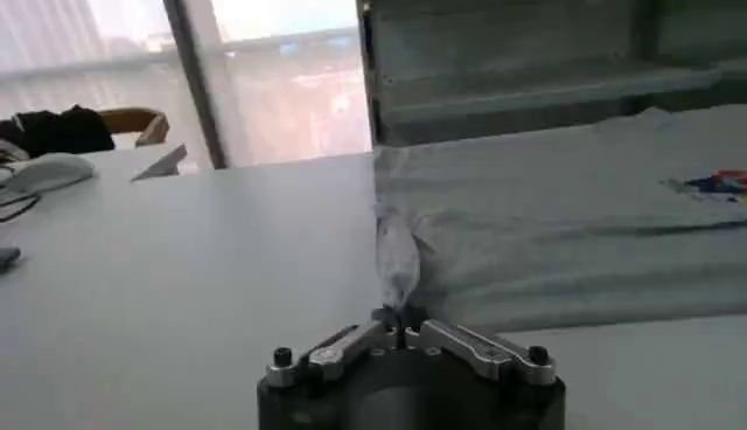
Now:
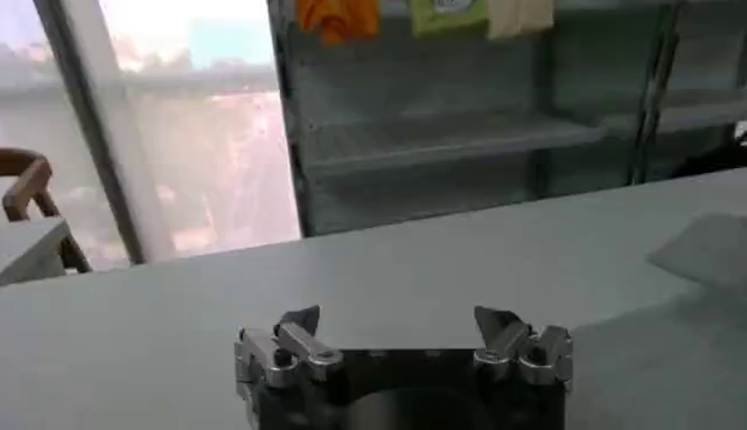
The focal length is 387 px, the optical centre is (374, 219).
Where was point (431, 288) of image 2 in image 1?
[498, 179]
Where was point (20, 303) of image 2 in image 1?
[157, 188]
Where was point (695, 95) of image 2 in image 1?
out of view
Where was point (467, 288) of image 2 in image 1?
[534, 179]
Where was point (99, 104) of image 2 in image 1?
[205, 68]
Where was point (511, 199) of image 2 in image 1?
hidden
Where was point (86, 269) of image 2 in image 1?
hidden
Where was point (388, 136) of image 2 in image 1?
[467, 87]
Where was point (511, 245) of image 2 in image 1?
[586, 152]
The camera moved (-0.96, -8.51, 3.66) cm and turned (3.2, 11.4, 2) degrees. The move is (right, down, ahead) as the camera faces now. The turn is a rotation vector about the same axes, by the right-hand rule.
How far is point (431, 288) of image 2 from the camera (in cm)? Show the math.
In image 1: (498, 179)
Lens distortion: small
With the camera's turn undone = (498, 179) rotated by (-3.2, -11.4, -2) degrees = (416, 199)
Shift in y = 199 - 288 = -89 px
Pixels from centre = 199 - 219 = -20 px
Depth = (focal length * move down - pixels from centre * move ahead) / shift = (387 * (-8.51) - (-20) * 3.66) / (-89) = (-3293.37 - (-73.2)) / (-89) = -3220.17 / (-89) = 36.2 cm
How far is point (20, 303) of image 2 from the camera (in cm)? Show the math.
In image 1: (157, 188)
Lens distortion: small
With the camera's turn undone = (157, 188) rotated by (-3.2, -11.4, -2) degrees = (41, 217)
Shift in y = 217 - 303 = -86 px
Pixels from centre = 217 - 219 = -2 px
Depth = (focal length * move down - pixels from centre * move ahead) / shift = (387 * (-8.51) - (-2) * 3.66) / (-86) = (-3293.37 - (-7.32)) / (-86) = -3286.05 / (-86) = 38.2 cm
